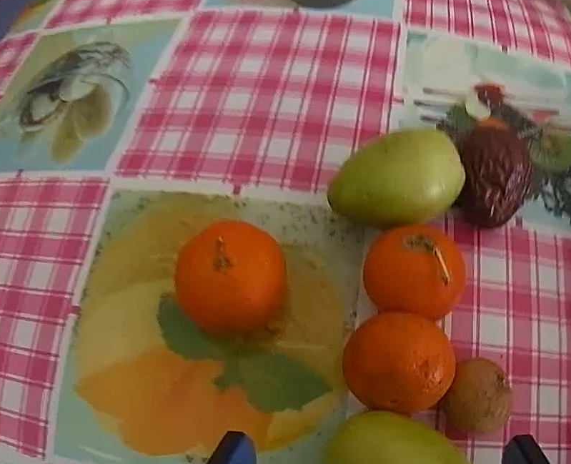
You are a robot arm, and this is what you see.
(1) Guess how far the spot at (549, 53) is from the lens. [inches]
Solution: 8.7
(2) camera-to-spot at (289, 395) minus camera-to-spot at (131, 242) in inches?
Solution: -1.2
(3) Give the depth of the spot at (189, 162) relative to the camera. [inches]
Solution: 7.6
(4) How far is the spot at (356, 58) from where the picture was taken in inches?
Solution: 8.7
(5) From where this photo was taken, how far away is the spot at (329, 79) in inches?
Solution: 8.4
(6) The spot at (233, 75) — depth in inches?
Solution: 8.6
